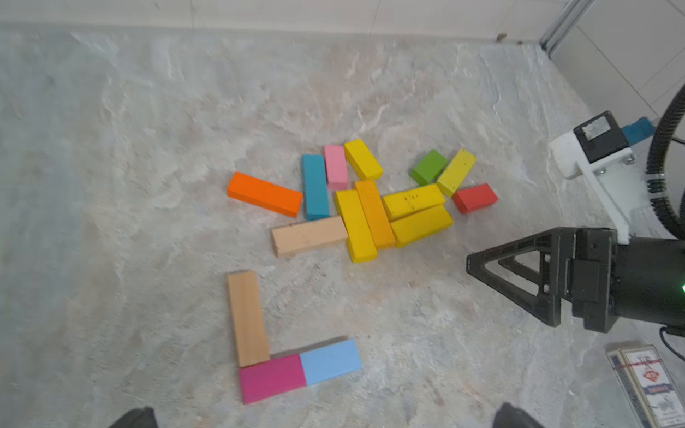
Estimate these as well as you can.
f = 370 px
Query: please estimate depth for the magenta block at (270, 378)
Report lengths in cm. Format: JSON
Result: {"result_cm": 33.3}
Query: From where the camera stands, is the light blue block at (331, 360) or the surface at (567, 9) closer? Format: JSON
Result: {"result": "light blue block at (331, 360)"}
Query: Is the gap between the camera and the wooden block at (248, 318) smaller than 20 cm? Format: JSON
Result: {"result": false}
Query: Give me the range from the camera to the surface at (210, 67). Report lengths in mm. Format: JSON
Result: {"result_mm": 524}
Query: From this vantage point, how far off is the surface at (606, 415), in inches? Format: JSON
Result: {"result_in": 16.6}
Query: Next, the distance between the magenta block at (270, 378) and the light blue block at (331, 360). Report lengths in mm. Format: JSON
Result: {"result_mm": 59}
